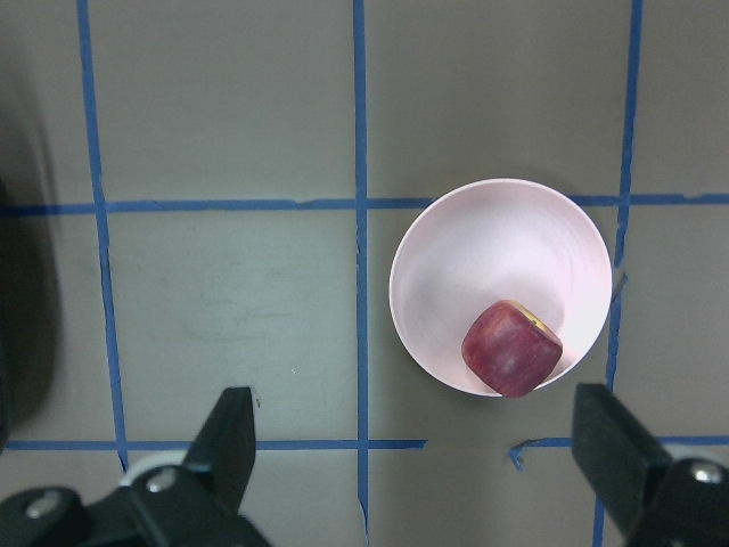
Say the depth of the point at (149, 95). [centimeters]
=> 46.6 cm.
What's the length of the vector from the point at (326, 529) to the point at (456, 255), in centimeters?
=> 30.6 cm.
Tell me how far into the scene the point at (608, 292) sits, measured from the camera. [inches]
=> 18.4 in.
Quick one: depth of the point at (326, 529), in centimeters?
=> 53.8 cm.
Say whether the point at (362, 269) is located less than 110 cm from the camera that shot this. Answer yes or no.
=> Yes.
